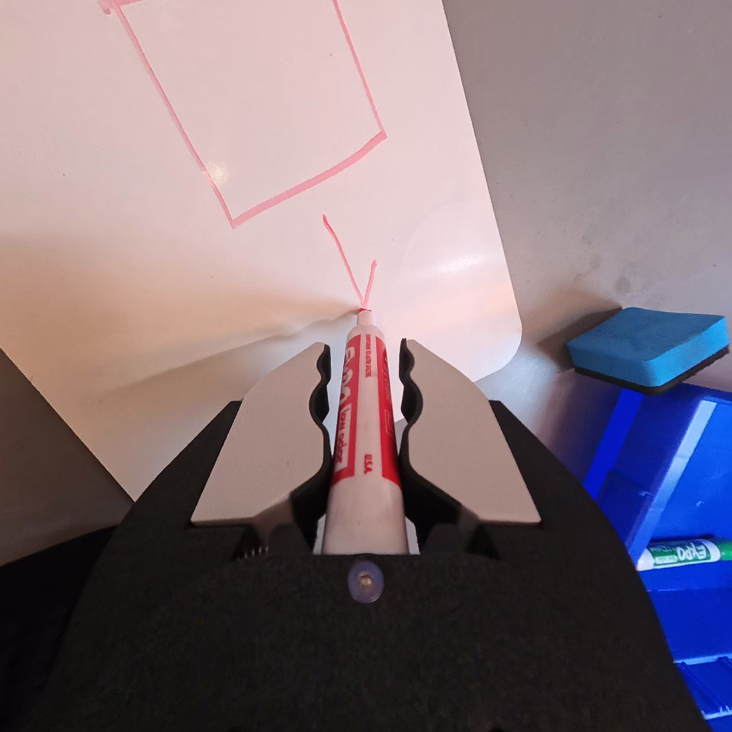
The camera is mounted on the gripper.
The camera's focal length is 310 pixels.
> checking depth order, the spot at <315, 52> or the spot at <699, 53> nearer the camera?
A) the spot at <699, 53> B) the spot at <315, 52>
B
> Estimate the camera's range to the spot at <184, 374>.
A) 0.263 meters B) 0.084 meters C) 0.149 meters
C
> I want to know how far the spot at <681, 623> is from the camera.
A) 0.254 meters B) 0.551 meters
A
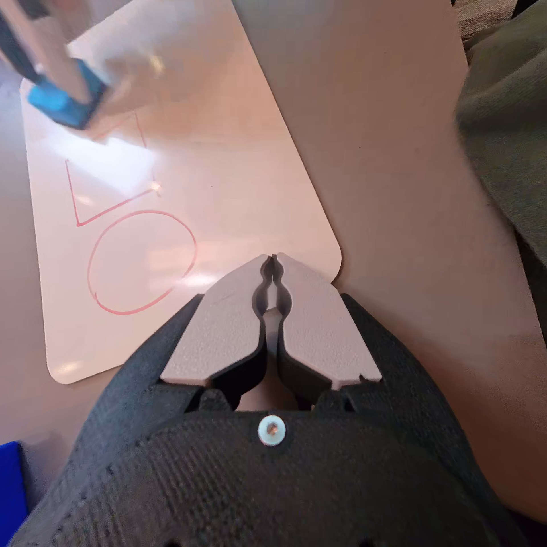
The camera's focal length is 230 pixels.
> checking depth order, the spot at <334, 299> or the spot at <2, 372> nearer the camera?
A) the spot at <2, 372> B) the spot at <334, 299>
B
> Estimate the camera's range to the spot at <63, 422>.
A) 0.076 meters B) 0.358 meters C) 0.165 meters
C
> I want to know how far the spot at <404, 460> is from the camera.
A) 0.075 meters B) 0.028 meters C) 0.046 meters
C
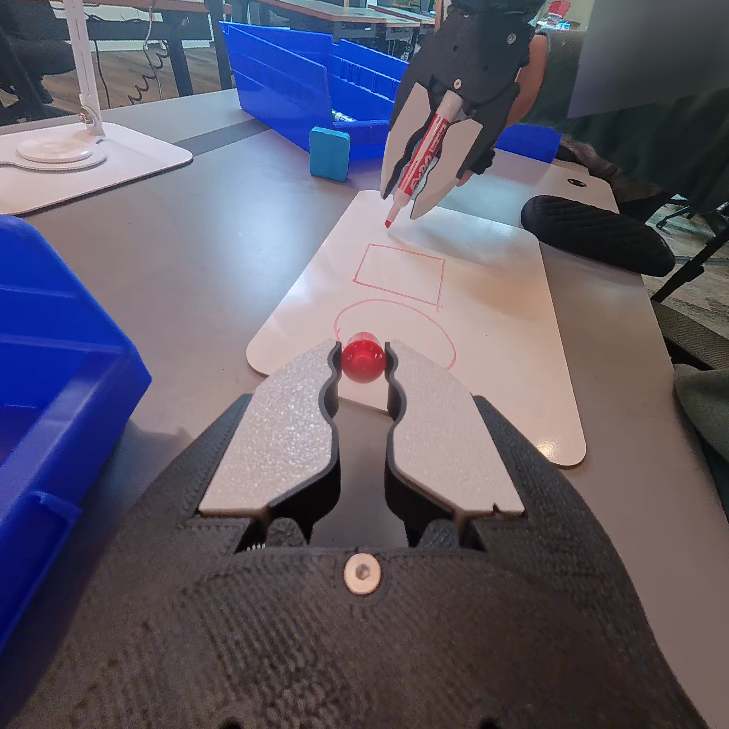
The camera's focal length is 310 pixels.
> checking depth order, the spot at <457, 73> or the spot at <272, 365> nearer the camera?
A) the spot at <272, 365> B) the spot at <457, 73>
A
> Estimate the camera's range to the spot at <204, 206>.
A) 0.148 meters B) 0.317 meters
B
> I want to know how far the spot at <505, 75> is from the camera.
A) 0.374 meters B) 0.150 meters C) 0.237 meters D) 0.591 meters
C
